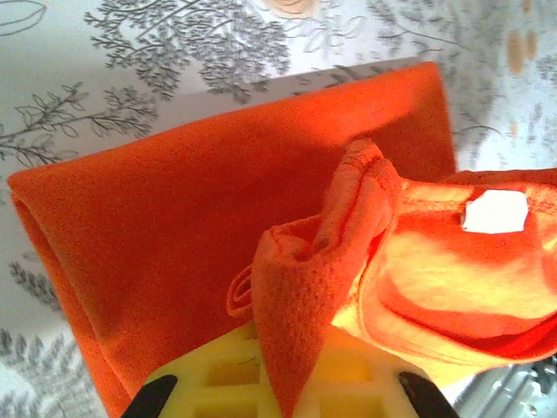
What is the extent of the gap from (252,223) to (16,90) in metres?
0.088

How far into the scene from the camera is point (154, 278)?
0.120 m

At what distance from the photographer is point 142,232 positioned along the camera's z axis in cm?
11.7

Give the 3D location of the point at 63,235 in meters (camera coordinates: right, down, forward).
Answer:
(-0.065, 0.008, 0.103)

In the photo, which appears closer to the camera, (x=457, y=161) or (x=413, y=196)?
(x=413, y=196)

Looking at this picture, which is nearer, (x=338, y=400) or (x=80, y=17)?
(x=338, y=400)

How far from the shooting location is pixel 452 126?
24.6 centimetres

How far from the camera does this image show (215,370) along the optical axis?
69 millimetres

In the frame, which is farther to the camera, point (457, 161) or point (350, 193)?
point (457, 161)

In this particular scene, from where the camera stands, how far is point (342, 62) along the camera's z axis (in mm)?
178

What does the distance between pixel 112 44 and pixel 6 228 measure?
2.64 inches

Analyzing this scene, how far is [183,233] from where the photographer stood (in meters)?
0.125

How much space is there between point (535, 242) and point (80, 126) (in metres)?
0.175

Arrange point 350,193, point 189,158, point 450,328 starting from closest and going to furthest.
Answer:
point 350,193 → point 189,158 → point 450,328

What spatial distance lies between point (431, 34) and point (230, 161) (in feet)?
0.591

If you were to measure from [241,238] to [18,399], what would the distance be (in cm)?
8.6

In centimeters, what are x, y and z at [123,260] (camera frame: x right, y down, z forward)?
(-5.1, 1.7, 11.3)

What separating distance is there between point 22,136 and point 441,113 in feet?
0.708

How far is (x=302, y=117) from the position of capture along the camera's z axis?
15.1 cm

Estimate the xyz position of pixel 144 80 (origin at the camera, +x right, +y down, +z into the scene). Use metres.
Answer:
(-0.047, -0.046, 0.121)

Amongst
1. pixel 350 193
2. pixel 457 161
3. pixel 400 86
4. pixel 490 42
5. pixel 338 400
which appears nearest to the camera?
pixel 338 400

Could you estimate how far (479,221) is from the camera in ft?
0.436

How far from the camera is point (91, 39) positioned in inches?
4.38
